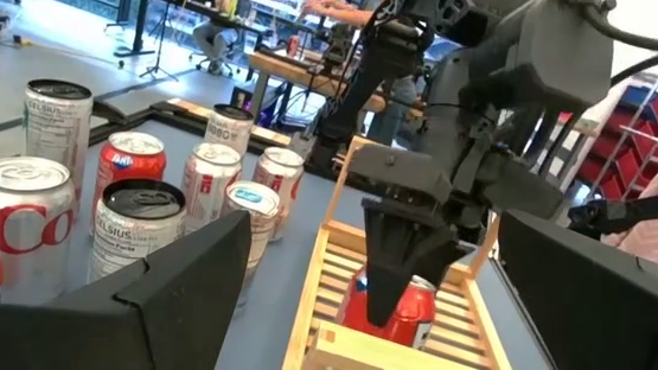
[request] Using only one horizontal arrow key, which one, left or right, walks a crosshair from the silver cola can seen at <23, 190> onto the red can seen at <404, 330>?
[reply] Right.
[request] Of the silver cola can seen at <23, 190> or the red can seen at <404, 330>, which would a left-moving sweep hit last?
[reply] The silver cola can.
